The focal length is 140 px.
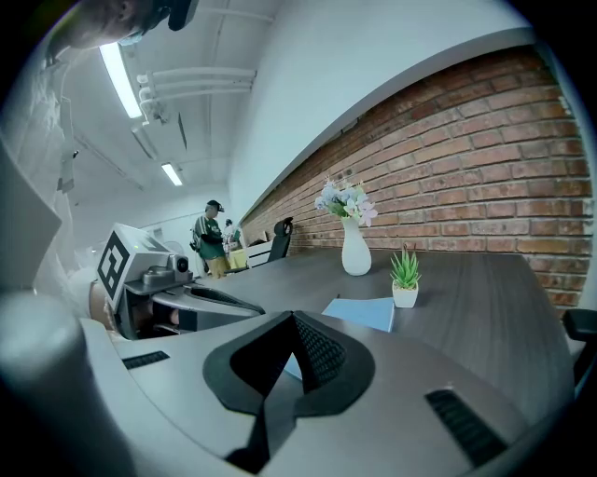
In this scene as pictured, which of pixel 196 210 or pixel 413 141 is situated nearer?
pixel 413 141

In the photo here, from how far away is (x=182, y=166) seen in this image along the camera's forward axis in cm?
273.4

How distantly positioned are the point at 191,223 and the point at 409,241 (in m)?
5.132

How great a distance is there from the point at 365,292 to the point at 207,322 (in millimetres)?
371

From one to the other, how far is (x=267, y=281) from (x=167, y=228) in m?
4.944

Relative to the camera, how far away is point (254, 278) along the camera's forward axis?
2.286 ft

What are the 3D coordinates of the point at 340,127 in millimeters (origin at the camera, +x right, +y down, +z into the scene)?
(231, -597, 596)

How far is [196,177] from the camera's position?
3.561 metres

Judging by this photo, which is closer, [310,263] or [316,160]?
[310,263]

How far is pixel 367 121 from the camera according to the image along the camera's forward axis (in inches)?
20.51

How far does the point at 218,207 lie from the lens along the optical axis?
200.3 centimetres

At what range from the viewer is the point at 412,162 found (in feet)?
1.419

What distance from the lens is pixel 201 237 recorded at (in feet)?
5.941

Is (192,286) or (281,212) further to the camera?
(281,212)

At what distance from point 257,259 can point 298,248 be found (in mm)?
530

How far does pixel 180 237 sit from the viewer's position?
370.5 cm

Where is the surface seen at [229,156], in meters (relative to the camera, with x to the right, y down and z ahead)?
(-1.727, -2.177, 3.089)
